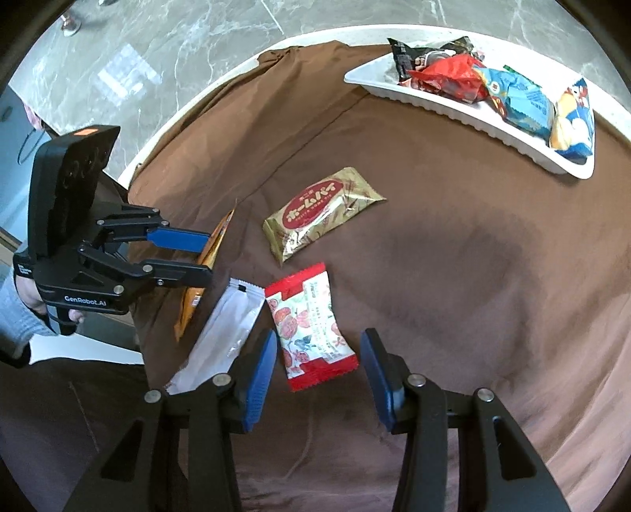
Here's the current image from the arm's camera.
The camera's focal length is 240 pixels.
What distance is the red-and-white candy packet seen at (311, 330) from the camera at? (Unit: m) Round it. Leave out the unit. 0.14
Check whether the distance from the camera to the white tray seen at (465, 110) exceeds 0.33 metres. Yes or no? no
How far does the camera sit from the gold pie packet seen at (319, 212)? (Unit: m) Round it. Leave out the unit. 0.16
